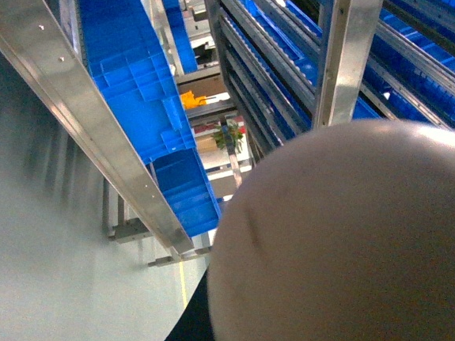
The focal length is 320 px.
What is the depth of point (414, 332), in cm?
6.2
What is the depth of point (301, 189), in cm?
7.5
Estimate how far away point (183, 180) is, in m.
1.02
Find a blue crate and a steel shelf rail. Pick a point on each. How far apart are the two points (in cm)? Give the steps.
Blue crate: at (196, 203), depth: about 107.0 cm
Steel shelf rail: at (10, 12), depth: about 45.9 cm
Offset in the image plane: about 39.7 cm
Depth offset = 107.0 - 45.9 = 61.1 cm
Distance = sqrt(offset in the image plane^2 + depth offset^2) = sqrt(39.7^2 + 61.1^2) = 72.9 cm
